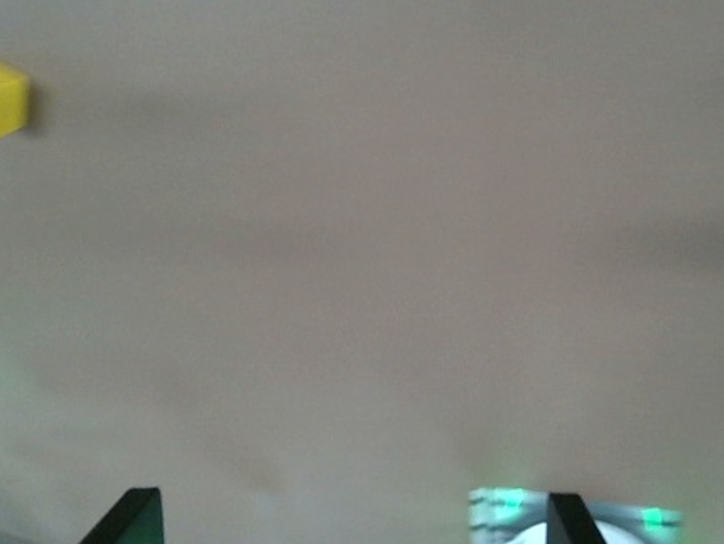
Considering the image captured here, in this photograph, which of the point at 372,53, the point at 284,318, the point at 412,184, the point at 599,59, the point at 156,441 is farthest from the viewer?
the point at 156,441

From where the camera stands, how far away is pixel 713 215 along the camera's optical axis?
17.50 inches

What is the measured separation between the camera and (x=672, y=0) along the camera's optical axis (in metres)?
0.392

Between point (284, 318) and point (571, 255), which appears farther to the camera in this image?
point (284, 318)

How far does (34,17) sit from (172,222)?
192mm

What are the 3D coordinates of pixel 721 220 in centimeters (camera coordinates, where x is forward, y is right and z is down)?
(44.4, 25.4, -3.6)

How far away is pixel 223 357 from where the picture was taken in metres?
0.646

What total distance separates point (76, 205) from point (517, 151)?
399 mm

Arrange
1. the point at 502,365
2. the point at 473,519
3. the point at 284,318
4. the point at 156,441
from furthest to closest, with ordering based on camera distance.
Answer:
1. the point at 156,441
2. the point at 473,519
3. the point at 284,318
4. the point at 502,365

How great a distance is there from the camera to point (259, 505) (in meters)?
0.742

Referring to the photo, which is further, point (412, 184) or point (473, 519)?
point (473, 519)

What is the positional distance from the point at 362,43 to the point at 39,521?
777 mm

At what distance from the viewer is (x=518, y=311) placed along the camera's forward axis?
1.728ft

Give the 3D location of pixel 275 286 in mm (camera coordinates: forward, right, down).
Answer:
(587, -76, 13)

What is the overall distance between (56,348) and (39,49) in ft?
1.039

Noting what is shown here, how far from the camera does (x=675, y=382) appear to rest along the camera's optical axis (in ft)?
1.689

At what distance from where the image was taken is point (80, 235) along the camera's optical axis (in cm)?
62.6

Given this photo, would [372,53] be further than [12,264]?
No

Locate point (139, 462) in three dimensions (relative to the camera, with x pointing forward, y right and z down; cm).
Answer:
(76.4, -25.4, 21.8)

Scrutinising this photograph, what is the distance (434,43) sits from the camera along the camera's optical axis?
44.8 cm

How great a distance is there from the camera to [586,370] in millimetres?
534

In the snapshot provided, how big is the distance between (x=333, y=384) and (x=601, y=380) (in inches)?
9.61

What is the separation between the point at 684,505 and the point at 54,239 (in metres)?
0.635
